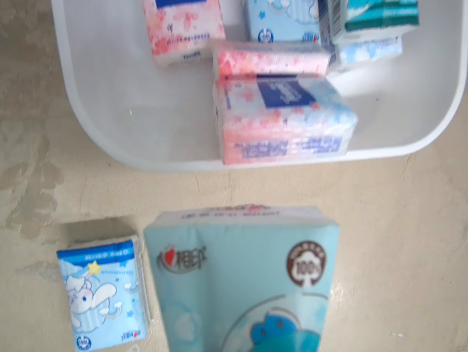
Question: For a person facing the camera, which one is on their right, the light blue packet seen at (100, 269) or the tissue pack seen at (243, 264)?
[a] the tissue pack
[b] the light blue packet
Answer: b

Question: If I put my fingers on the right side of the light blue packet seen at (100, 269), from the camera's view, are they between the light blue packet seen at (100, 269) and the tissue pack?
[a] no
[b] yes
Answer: b

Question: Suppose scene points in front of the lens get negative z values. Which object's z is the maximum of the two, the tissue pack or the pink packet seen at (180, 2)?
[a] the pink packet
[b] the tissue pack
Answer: b

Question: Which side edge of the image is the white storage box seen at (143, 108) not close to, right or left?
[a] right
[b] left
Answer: a

